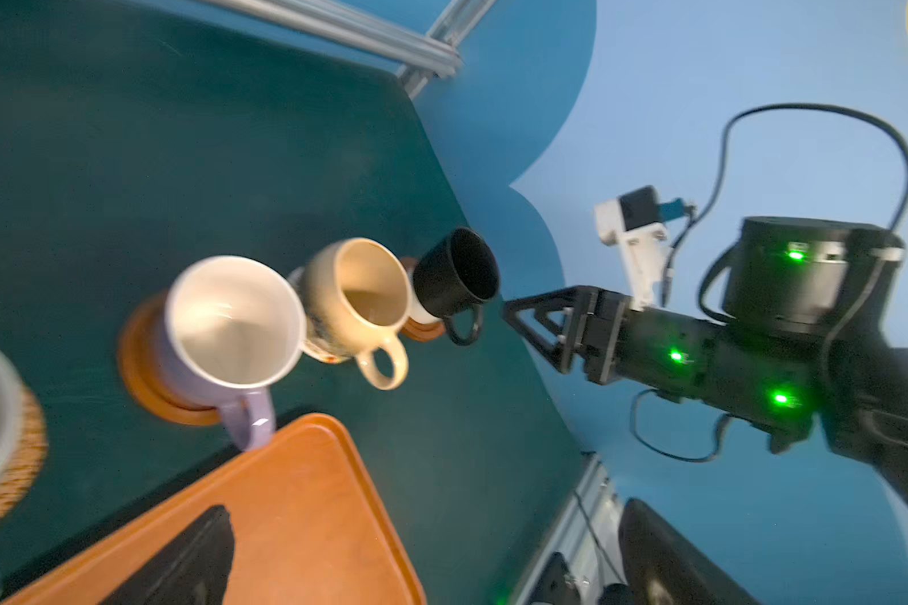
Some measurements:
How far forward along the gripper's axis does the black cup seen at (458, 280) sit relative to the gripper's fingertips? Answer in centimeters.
~30.4 cm.
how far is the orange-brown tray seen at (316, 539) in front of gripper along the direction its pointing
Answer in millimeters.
~142 mm.
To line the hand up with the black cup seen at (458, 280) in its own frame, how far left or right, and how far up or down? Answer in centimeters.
Right by 3.8 cm; down by 8.0 cm.
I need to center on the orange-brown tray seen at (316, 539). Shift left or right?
Left.
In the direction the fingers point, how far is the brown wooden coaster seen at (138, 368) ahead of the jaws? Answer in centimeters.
~16.6 cm.
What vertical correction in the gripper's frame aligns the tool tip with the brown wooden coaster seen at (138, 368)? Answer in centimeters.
Down by 7.9 cm.
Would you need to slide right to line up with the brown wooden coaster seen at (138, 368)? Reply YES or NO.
NO.
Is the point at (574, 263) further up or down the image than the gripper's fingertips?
Up.
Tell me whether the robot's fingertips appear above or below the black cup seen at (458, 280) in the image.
Below.
